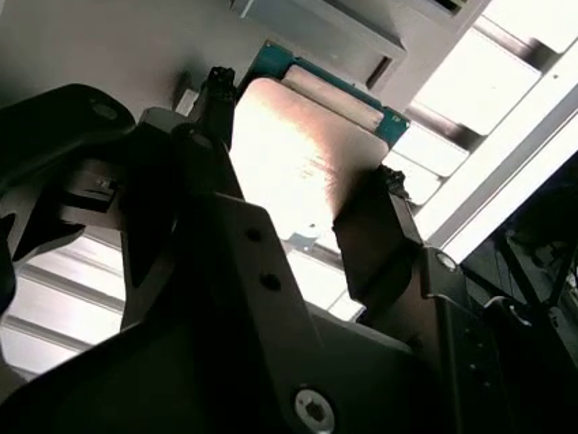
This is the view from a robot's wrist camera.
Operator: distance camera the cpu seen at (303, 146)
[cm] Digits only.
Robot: 14.8
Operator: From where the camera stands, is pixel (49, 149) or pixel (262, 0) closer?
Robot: pixel (49, 149)
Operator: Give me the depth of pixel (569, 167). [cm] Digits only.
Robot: 122.7
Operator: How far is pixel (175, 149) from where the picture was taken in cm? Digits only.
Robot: 10.6
